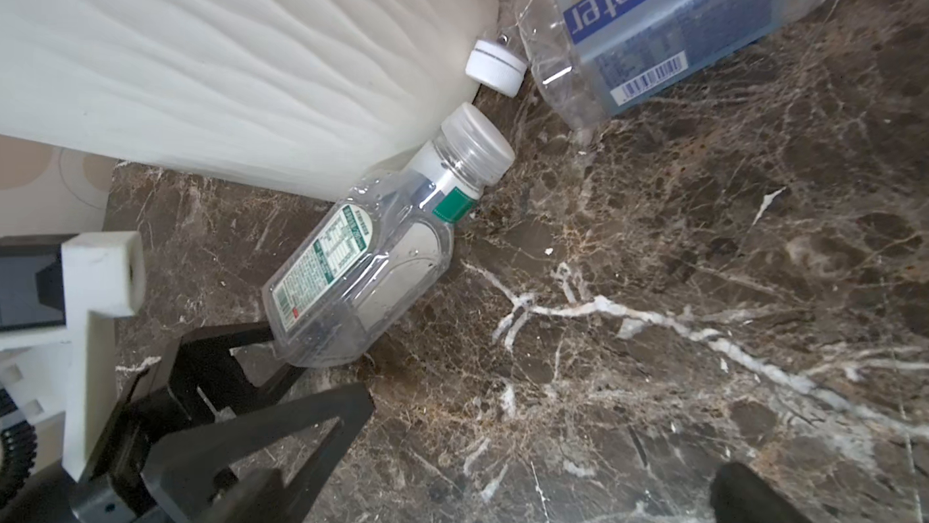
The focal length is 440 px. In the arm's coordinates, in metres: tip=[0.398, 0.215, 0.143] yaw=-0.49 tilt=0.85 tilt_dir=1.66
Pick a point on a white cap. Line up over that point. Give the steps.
White cap: pixel (493, 66)
Going straight down, the gripper lands at: (641, 410)
Error right in the image ≈ -0.059 m
Error up in the image ≈ 0.164 m
Image right, in the arm's axes = (cos(yaw), sin(yaw)) = (cos(-0.49), sin(-0.49)) = (0.882, -0.471)
Image up, in the arm's axes = (-sin(yaw), cos(yaw)) = (0.471, 0.882)
Move = error right * image right + error up * image up = -0.059 * (0.882, -0.471) + 0.164 * (0.471, 0.882) = (0.025, 0.172) m
New position = tip + move = (0.398, 0.215) + (0.025, 0.172) = (0.423, 0.387) m
Distance to move = sqrt(0.025^2 + 0.172^2) = 0.174 m
Lined up before moving (within 0.02 m)? 0.174 >= 0.02, so no
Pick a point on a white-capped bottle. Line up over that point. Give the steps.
White-capped bottle: pixel (374, 255)
Going straight down, the gripper lands at: (641, 410)
Error right in the image ≈ -0.108 m
Error up in the image ≈ 0.067 m
Image right, in the arm's axes = (cos(yaw), sin(yaw)) = (cos(-0.49), sin(-0.49)) = (0.882, -0.471)
Image up, in the arm's axes = (-sin(yaw), cos(yaw)) = (0.471, 0.882)
Move = error right * image right + error up * image up = -0.108 * (0.882, -0.471) + 0.067 * (0.471, 0.882) = (-0.064, 0.110) m
New position = tip + move = (0.398, 0.215) + (-0.064, 0.110) = (0.334, 0.325) m
Distance to move = sqrt((-0.064)^2 + 0.110^2) = 0.127 m
Lined up before moving (within 0.02 m)? 0.127 >= 0.02, so no
